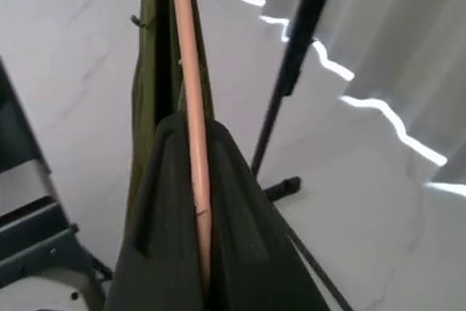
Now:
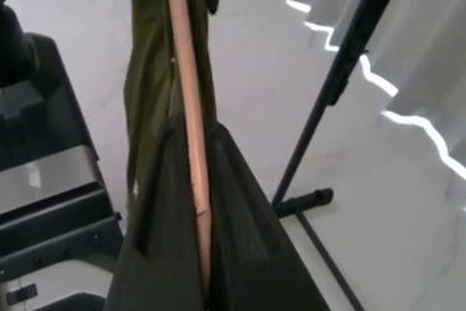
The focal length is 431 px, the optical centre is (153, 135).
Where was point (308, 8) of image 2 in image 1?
[262, 2]
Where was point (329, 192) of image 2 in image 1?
[297, 180]
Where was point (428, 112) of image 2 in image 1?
[383, 94]
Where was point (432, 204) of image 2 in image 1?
[395, 182]
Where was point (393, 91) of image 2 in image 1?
[350, 76]
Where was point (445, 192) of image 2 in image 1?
[406, 170]
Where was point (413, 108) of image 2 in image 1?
[369, 91]
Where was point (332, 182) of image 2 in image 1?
[299, 171]
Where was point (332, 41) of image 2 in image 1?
[286, 33]
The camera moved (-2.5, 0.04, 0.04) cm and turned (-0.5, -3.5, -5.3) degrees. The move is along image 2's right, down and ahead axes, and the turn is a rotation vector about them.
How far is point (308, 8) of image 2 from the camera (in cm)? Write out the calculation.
Match in image 1: (262, 2)
Lens distortion: small
With the camera's turn undone = (262, 2) rotated by (0.5, 3.5, 5.3) degrees = (303, 7)
Disparity in x = 303 - 308 = -5 px, too small to triangulate
Depth by eye: about 186.5 cm
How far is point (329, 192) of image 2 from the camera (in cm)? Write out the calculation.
Match in image 1: (297, 180)
Lens distortion: small
With the camera's turn undone = (297, 180) rotated by (0.5, 3.5, 5.3) degrees = (322, 192)
Disparity in x = 322 - 329 = -7 px, too small to triangulate
Depth by eye: about 125.0 cm
